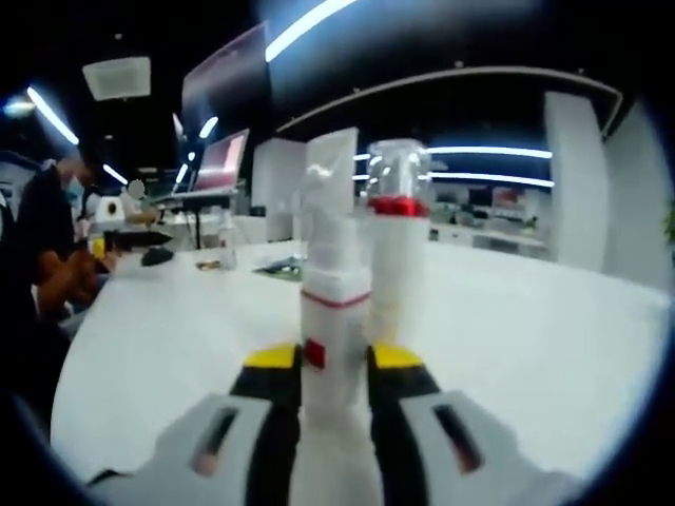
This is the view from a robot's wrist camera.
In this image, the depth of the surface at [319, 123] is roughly 4.198 metres.
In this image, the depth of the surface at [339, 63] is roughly 2.055 metres.
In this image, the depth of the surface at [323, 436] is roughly 0.093 metres.
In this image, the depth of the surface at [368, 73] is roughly 2.199 metres.
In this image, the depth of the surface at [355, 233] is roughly 0.087 metres.
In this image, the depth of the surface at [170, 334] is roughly 0.169 metres.
